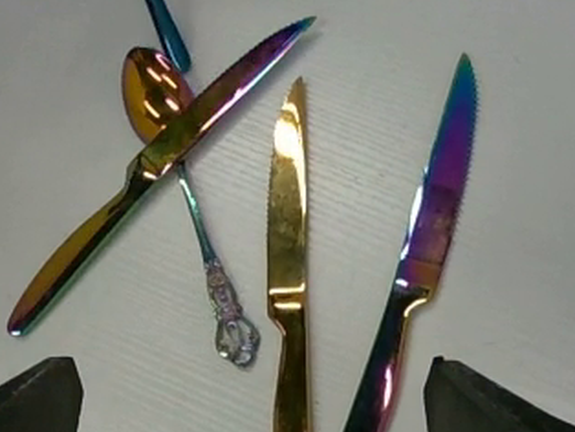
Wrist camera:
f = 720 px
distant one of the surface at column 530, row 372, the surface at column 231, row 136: surface at column 231, row 136
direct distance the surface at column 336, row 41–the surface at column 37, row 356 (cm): 21.5
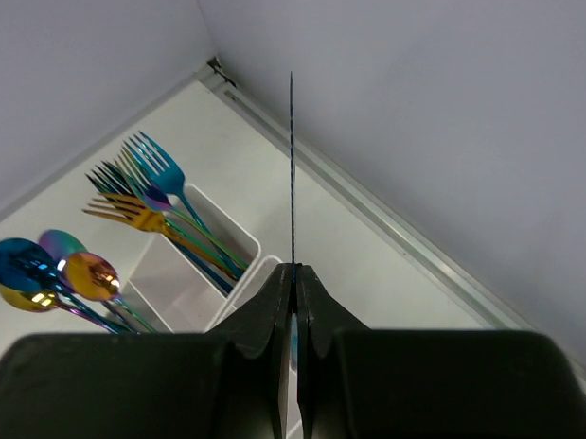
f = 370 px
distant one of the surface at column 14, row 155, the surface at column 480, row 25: surface at column 14, row 155
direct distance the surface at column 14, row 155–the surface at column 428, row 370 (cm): 59.7
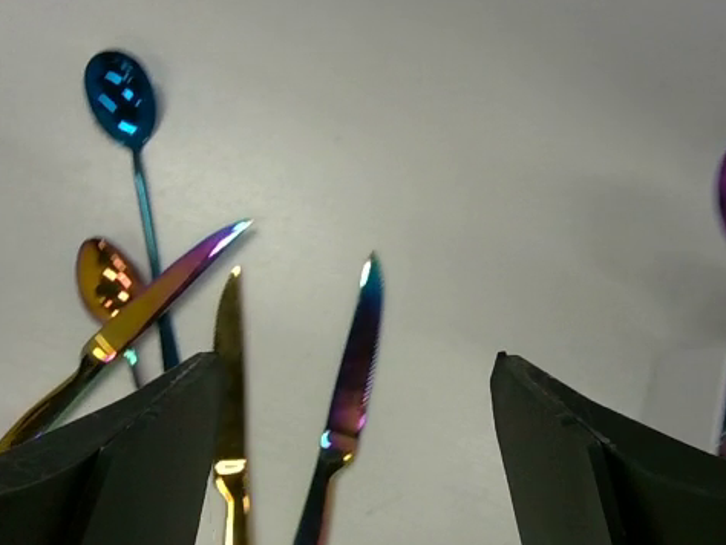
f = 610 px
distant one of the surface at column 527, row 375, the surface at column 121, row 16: surface at column 121, row 16
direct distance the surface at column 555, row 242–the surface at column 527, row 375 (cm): 24.3
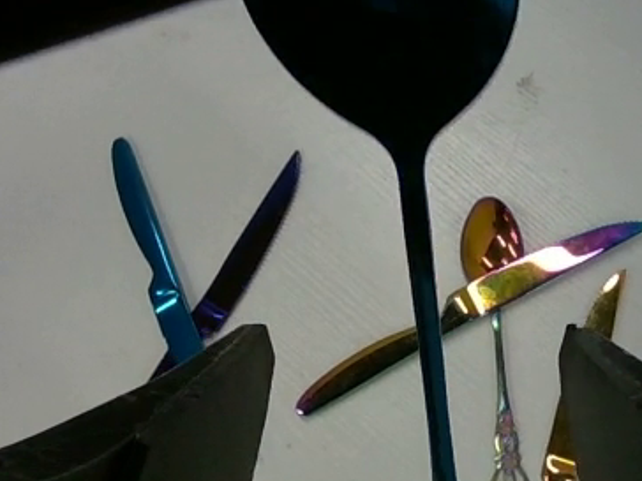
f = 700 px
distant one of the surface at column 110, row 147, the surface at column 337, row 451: surface at column 110, row 147
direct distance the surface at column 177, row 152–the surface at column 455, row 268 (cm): 18.8
